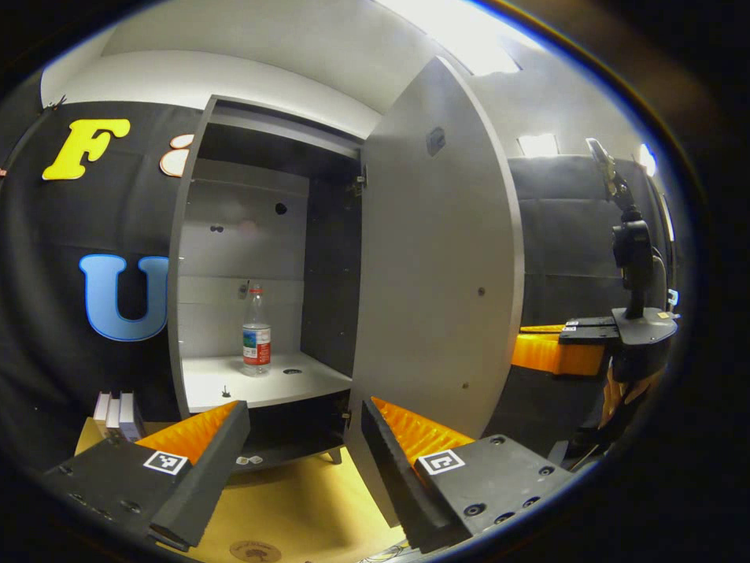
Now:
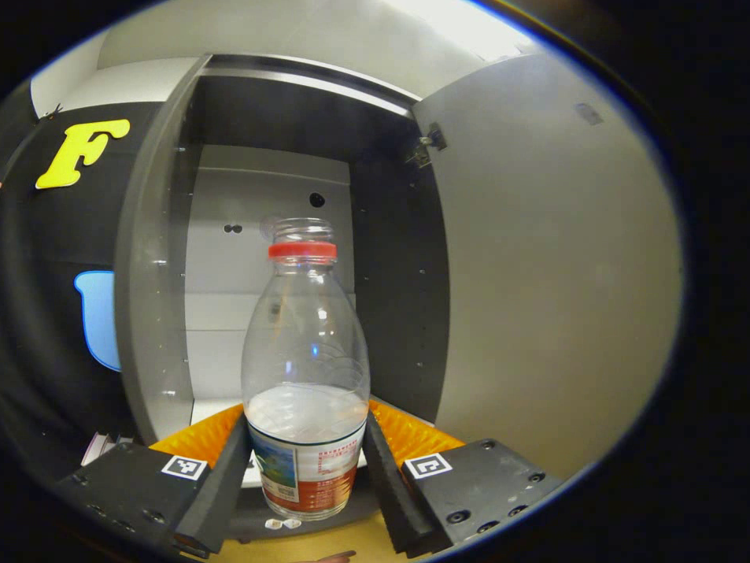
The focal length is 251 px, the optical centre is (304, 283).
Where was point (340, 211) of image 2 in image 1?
[298, 218]
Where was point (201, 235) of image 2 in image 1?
[191, 232]
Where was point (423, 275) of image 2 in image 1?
[346, 271]
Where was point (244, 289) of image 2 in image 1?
[223, 274]
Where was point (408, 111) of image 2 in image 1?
[356, 152]
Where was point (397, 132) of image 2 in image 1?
[344, 168]
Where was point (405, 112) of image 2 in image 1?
[352, 153]
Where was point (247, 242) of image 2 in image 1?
[227, 239]
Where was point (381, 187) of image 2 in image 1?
[328, 205]
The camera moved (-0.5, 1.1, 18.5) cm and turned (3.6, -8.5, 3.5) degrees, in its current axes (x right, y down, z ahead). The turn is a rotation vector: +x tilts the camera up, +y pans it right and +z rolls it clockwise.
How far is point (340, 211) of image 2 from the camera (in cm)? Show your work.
Same point in image 1: (298, 218)
Lens distortion: too large to triangulate
Depth by eye ≈ 52.7 cm
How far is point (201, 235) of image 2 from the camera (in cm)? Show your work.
Same point in image 1: (191, 232)
Lens distortion: too large to triangulate
Depth by eye ≈ 43.1 cm
